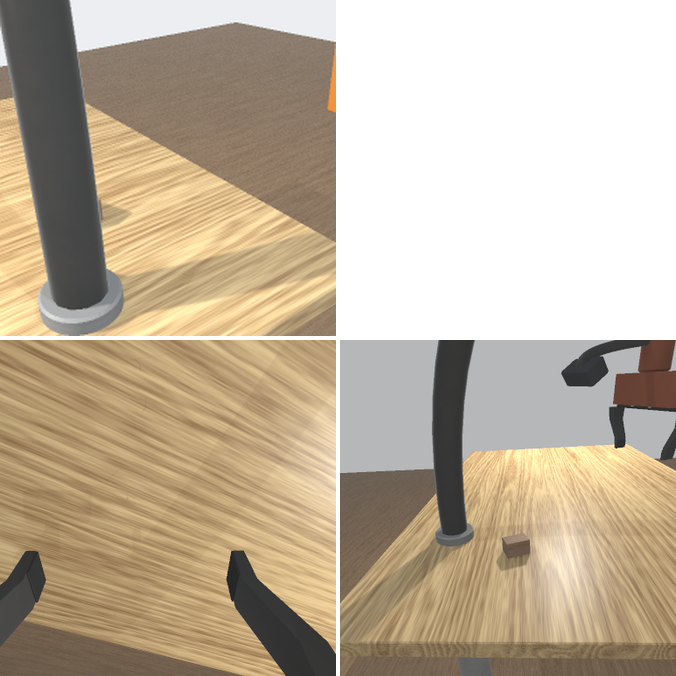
> I'd like the distance from the camera to point column 10, row 666.
7.2 ft
> How far back from the lens is point column 195, row 531?
1.4 ft
> Nearer to camera: point column 60, row 672, or point column 131, row 425?
Point column 131, row 425
> Report the depth value at point column 111, row 595.
1.5 ft
> Please estimate how far point column 195, row 531 lies from point column 131, row 425.
0.5 ft
> How far back from the lens is point column 189, row 668?
7.7 ft
> What distance separates point column 42, row 674 from the camera?
7.4 ft
